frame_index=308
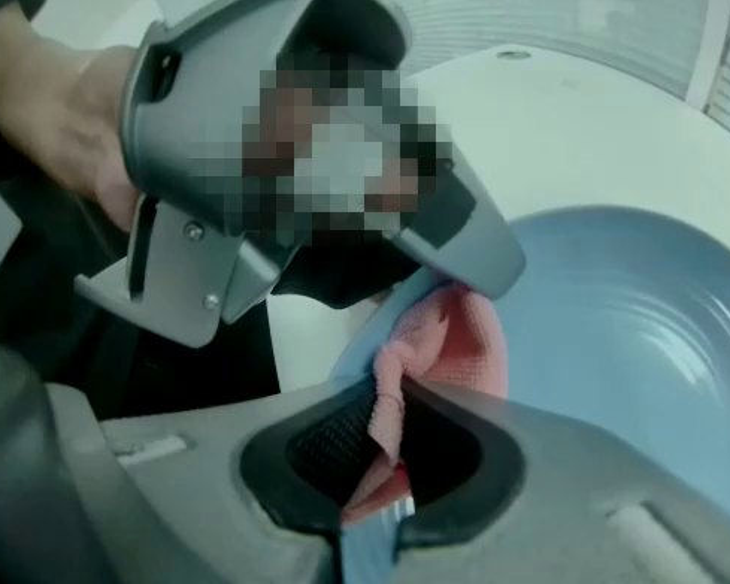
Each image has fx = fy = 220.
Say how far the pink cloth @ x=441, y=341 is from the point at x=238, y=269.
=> 3.6 inches
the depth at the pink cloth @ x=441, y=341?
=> 3.9 inches
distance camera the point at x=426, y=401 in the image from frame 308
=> 2.6 inches
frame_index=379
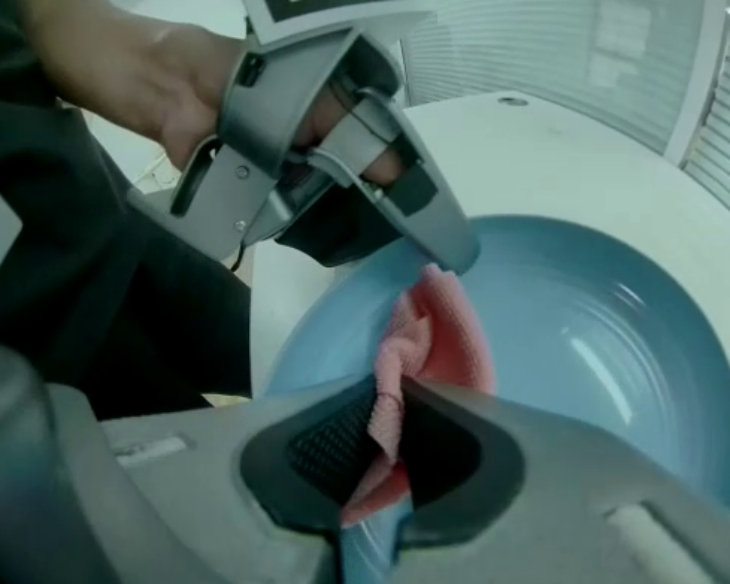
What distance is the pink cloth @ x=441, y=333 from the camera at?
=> 4.0 inches
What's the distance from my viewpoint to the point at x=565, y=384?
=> 3.7 inches
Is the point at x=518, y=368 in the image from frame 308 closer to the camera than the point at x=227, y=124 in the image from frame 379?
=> no
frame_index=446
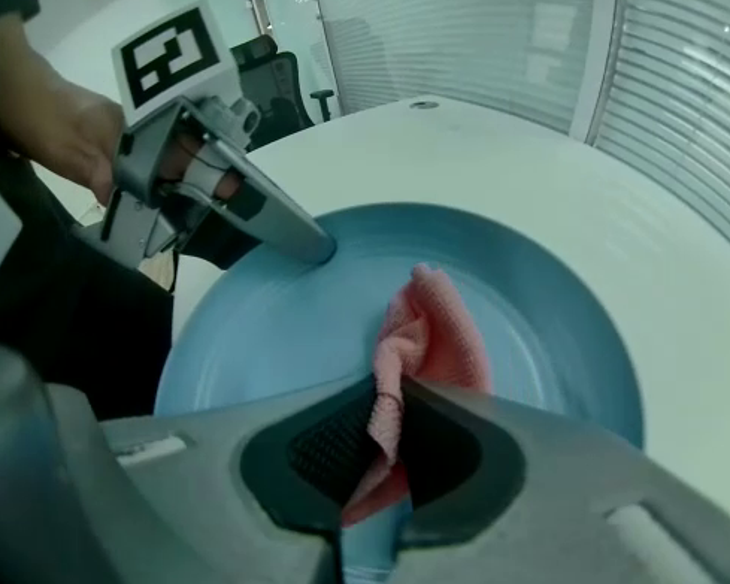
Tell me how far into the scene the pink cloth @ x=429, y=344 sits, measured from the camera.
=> 4.6 inches
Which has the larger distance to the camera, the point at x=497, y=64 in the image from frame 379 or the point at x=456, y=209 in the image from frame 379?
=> the point at x=497, y=64 in the image from frame 379
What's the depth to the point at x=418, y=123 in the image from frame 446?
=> 12.9 inches
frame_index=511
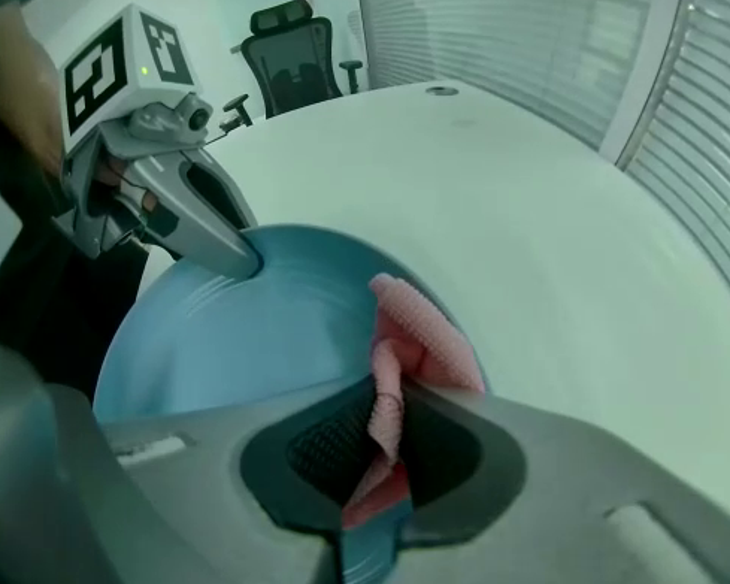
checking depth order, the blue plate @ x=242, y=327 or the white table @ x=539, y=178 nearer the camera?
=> the blue plate
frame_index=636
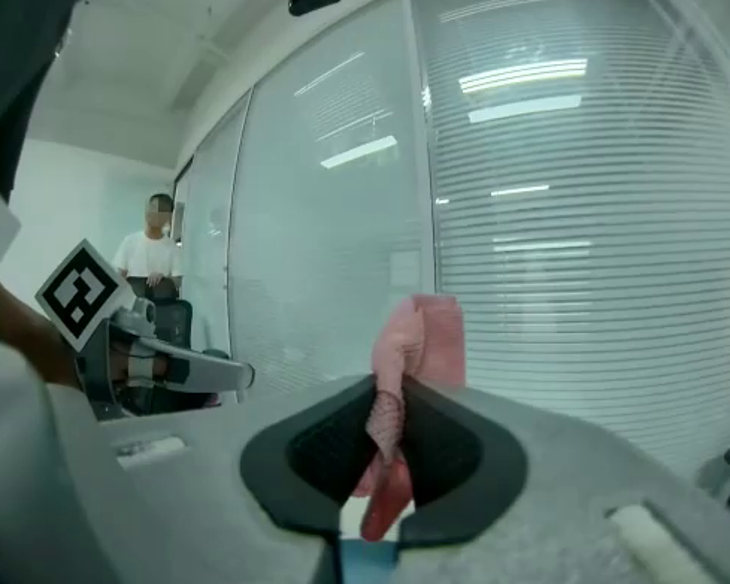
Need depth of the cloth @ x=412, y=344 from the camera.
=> 4.5 inches
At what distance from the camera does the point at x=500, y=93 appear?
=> 14.8 inches
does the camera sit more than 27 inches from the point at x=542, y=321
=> no
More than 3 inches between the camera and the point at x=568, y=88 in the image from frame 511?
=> yes
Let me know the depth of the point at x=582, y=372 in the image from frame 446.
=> 3.2 inches
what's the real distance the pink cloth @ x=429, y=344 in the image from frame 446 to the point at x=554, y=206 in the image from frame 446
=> 7.7 inches
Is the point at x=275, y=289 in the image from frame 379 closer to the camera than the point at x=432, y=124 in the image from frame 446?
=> yes
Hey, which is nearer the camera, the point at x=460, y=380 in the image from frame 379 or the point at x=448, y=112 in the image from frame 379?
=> the point at x=460, y=380 in the image from frame 379
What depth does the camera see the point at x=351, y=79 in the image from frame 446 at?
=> 28.6 inches
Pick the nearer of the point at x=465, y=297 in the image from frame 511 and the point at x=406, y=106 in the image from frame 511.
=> the point at x=465, y=297 in the image from frame 511
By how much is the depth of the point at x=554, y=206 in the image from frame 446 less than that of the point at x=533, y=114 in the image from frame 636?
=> 7.0 inches
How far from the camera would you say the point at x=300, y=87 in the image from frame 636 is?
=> 31.6 inches
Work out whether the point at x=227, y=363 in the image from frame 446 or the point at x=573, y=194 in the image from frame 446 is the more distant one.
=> the point at x=573, y=194 in the image from frame 446
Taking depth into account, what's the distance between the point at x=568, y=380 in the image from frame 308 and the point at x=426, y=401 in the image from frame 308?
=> 3.1 inches
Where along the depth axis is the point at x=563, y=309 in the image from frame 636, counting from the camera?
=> 14.7 inches
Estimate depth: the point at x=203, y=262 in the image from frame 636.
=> 53.8 inches
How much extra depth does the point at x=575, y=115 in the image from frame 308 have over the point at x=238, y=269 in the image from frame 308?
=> 1.8 inches
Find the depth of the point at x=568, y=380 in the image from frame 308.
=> 3.2 inches
